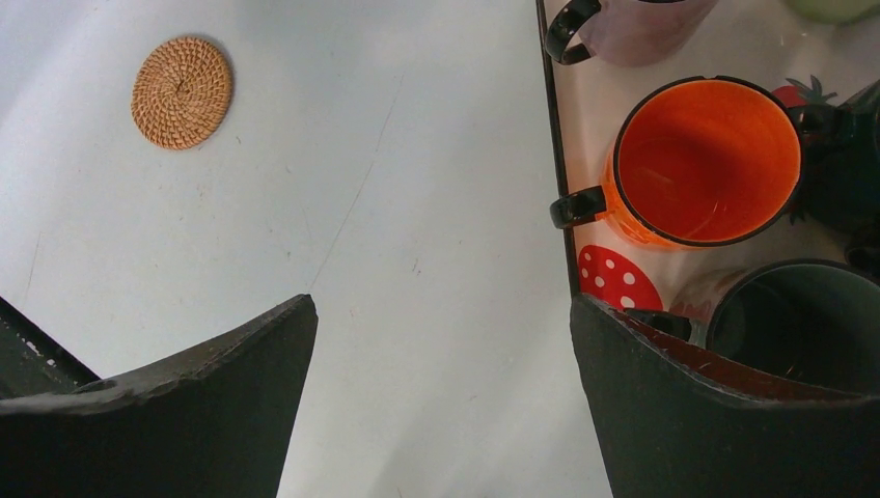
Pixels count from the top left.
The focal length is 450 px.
Q: In the left-right direction, how far is the orange cup from the fingers?
A: 17.2cm right
Q: The gripper needs to line up with the strawberry-print tray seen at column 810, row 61; what side-to-side move does that take?
A: 24.3cm right
Q: Along the direction of approach, how far does the orange cup lie ahead of the tips?
A: 14.5cm
Q: I want to know how far the strawberry-print tray is from the camera.
A: 29.3cm
